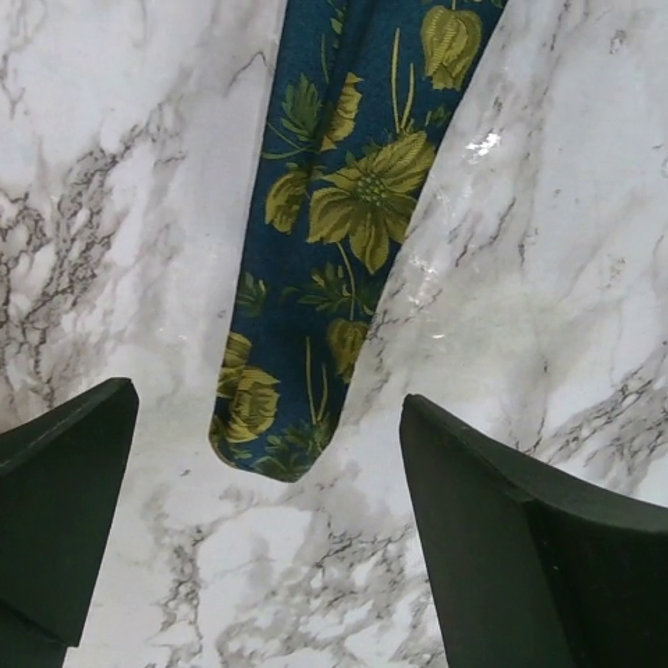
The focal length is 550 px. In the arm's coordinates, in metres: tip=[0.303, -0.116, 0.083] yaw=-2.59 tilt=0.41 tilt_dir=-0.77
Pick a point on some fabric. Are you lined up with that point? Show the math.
Fabric: pixel (375, 73)
Spot straight below the gripper: (266, 371)
Gap right in the picture ≈ 0.029 m
Gap up in the picture ≈ 0.081 m
Picture right, in the arm's axes = (cos(yaw), sin(yaw)) = (cos(-2.59), sin(-2.59)) = (-0.852, -0.524)
Picture up, in the arm's axes = (-sin(yaw), cos(yaw)) = (0.524, -0.852)
Move = gap right × picture right + gap up × picture up = 0.029 × (-0.852, -0.524) + 0.081 × (0.524, -0.852) = (0.018, -0.084) m
Target = tip + move = (0.303, -0.116) + (0.018, -0.084) = (0.321, -0.200) m
Distance to move = √(0.018² + (-0.084)²) = 0.086 m
Lined up (within 0.02 m)? 0.086 ≥ 0.02, so no
